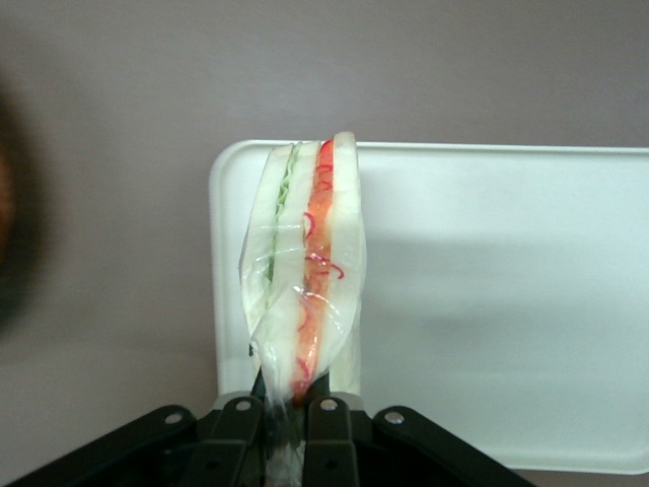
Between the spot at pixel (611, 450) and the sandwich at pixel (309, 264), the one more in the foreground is the sandwich at pixel (309, 264).
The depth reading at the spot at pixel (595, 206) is 0.296 m.
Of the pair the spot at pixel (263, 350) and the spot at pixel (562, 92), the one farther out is the spot at pixel (562, 92).
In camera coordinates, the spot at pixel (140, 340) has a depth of 0.336 m.
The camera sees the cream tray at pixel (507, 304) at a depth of 0.315 m.
